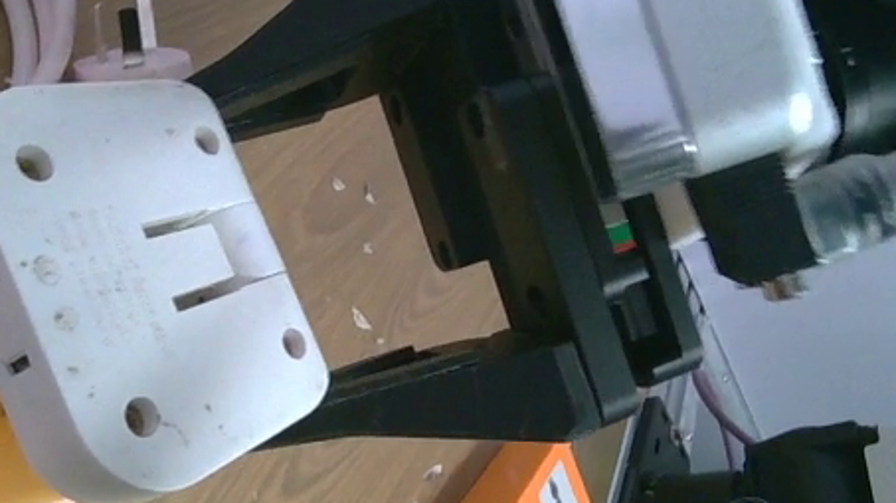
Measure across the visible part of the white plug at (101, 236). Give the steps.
Actual size: about 6.3 cm
Edges: (39, 88), (203, 476)
Size in the image = sqrt((203 - 39)^2 + (476 - 88)^2) = 421 px
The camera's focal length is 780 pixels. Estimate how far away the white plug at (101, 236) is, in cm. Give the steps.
Distance = focal length * actual size / size in the image = 780 * 6.3 / 421 = 11.7 cm
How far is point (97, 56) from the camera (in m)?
0.23
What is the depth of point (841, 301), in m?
0.69
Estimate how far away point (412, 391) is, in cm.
15.1
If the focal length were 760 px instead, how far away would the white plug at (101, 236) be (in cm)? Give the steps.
Distance = focal length * actual size / size in the image = 760 * 6.3 / 421 = 11.4 cm
